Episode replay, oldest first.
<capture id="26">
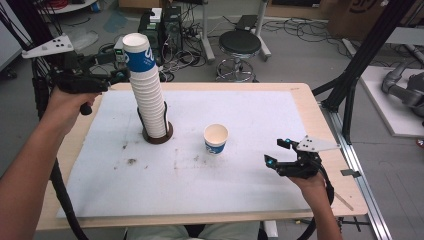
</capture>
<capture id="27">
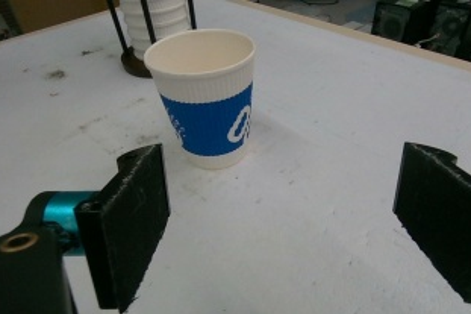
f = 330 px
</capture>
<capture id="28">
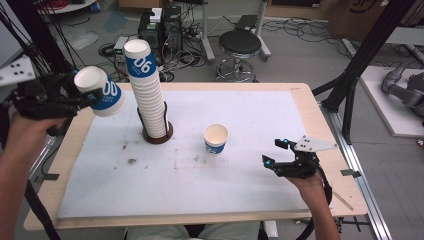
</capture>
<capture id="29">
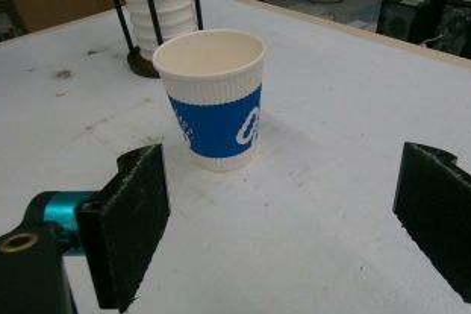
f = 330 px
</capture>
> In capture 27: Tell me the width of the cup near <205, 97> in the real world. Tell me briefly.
The cup near <205, 97>: about 6.4 cm.
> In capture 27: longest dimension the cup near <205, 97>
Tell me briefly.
Roughly 10.8 cm.
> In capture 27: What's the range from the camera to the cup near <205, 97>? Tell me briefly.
Somewhere near 22.1 cm.
